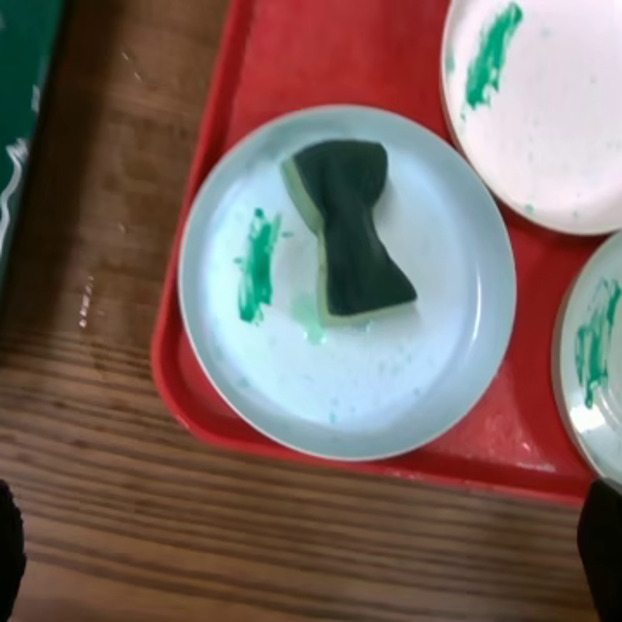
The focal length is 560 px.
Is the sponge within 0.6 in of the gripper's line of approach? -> No
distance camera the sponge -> 11.0 in
